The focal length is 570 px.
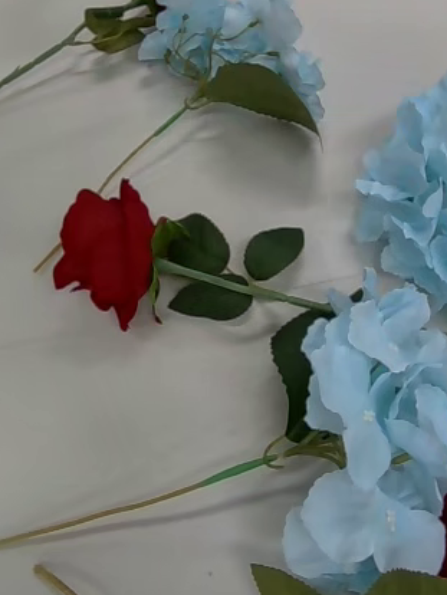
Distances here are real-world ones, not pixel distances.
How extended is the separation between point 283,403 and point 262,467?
0.138ft

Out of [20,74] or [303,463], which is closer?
[303,463]

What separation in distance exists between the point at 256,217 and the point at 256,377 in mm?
124

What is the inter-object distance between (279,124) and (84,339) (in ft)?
0.771

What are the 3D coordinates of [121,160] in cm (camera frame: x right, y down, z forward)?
(-8.4, -11.3, 46.0)

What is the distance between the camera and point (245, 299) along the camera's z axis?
382mm

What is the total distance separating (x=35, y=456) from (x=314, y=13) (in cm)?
45.1

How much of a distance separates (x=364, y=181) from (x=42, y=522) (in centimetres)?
29.4

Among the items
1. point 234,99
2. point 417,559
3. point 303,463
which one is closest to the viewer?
point 417,559

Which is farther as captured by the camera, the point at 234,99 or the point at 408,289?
the point at 234,99

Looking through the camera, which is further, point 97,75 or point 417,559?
point 97,75

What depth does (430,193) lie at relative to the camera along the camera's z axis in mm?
332

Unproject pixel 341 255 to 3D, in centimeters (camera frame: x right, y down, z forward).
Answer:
(8.3, -3.0, 40.3)

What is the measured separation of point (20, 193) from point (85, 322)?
13.7 centimetres

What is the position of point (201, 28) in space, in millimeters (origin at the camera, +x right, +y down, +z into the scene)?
(-17, -214, 440)

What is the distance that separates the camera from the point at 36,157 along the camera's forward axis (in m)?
0.470

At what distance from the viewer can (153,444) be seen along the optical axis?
1.158ft

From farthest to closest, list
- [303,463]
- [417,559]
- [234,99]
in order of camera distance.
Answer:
[234,99], [303,463], [417,559]

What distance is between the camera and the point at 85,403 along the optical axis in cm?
36.8

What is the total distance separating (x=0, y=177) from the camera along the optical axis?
1.517 ft

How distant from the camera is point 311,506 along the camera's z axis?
0.839 feet

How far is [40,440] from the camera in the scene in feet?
1.179

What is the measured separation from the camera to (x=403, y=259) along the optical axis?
1.181ft
